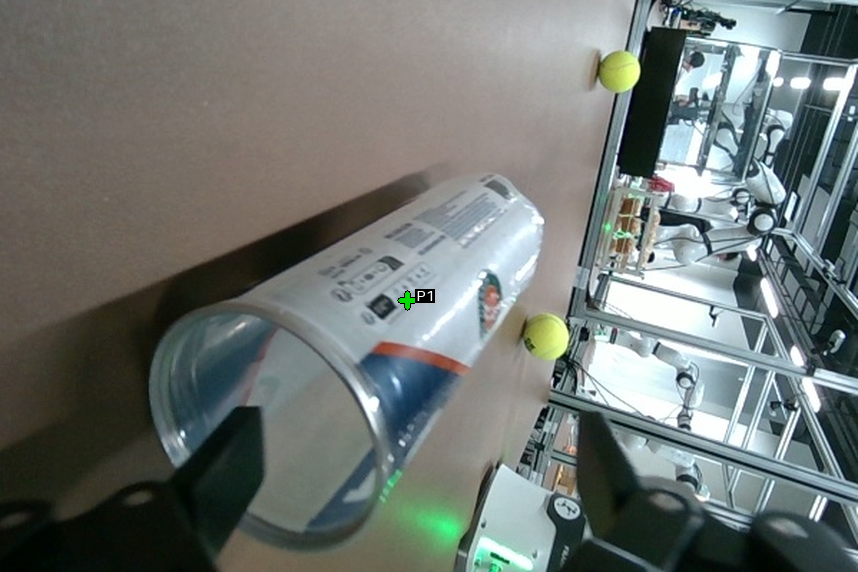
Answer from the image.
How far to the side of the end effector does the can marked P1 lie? Left 0.5cm.
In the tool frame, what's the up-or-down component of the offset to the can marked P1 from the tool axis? Up 4.0cm.
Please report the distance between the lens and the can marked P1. 17.5cm.
